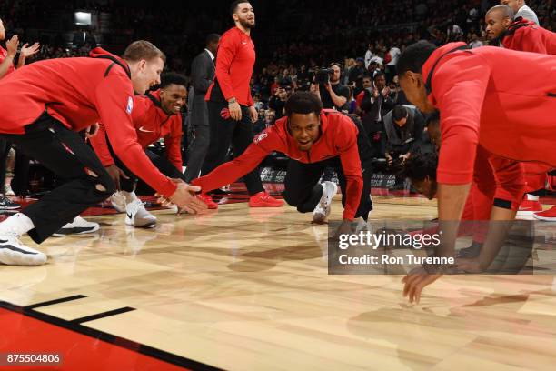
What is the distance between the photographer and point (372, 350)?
5.13 ft

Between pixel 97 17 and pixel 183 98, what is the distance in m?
17.6

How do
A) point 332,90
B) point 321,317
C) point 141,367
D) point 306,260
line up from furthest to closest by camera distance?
1. point 332,90
2. point 306,260
3. point 321,317
4. point 141,367

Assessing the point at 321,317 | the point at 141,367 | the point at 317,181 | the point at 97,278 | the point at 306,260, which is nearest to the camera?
the point at 141,367

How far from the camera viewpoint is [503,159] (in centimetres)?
242

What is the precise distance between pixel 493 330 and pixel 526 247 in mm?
1533

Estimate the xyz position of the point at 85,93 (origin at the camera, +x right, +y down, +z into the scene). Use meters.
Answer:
(-0.99, -0.48, 2.79)

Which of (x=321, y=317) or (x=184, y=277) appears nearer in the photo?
(x=321, y=317)

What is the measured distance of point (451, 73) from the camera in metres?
1.70

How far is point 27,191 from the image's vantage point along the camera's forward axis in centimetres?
641

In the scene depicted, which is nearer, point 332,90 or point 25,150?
point 25,150

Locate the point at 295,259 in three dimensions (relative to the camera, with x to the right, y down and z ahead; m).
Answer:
(0.10, 0.40, 2.95)

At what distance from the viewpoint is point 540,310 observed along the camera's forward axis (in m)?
2.00

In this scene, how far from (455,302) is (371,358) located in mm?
741

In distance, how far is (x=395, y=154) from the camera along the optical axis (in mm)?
6445

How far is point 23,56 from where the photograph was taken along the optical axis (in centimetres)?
496

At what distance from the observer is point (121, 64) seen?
2.85 m

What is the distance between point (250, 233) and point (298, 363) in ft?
7.51

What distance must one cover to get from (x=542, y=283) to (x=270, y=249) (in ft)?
4.79

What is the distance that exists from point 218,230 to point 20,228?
146 centimetres

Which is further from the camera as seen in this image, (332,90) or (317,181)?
(332,90)

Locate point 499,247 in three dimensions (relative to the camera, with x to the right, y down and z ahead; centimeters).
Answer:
(97, 27, 237)

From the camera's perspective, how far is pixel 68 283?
2.35 metres
